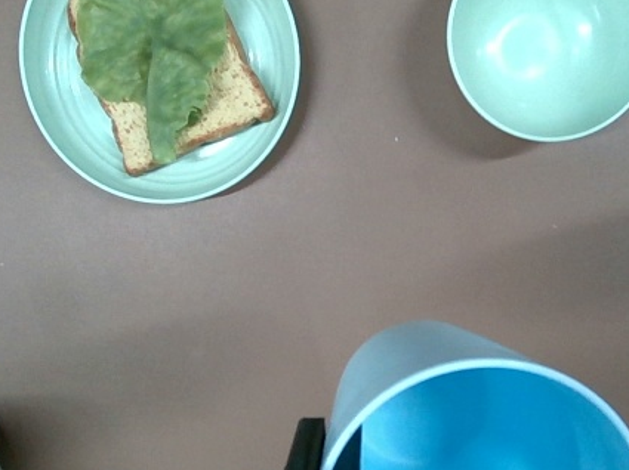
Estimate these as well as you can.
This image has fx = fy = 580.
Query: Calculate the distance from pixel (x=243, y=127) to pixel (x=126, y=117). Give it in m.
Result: 0.082 m
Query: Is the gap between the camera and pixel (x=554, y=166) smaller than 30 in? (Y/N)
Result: Y
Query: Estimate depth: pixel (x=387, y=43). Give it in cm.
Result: 41.8 cm
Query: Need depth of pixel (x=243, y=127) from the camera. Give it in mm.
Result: 423 mm
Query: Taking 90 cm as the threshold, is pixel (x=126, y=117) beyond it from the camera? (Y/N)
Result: N
